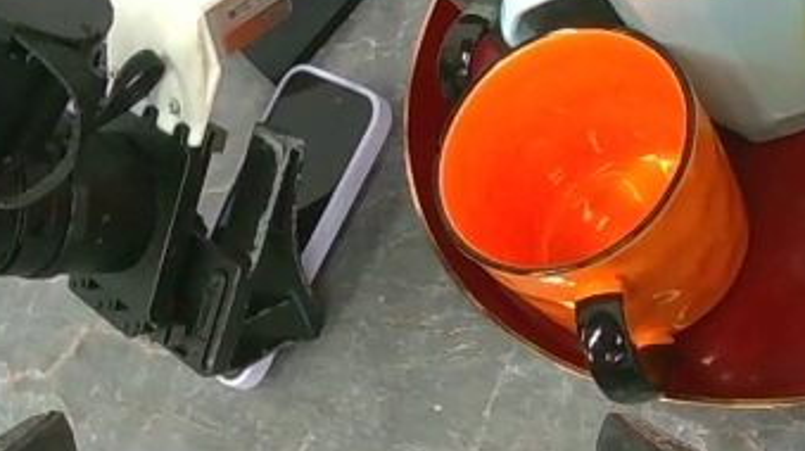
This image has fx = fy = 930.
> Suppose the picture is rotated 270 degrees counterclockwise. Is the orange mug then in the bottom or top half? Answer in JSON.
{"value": "bottom"}
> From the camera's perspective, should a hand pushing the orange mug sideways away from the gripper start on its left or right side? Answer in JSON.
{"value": "left"}
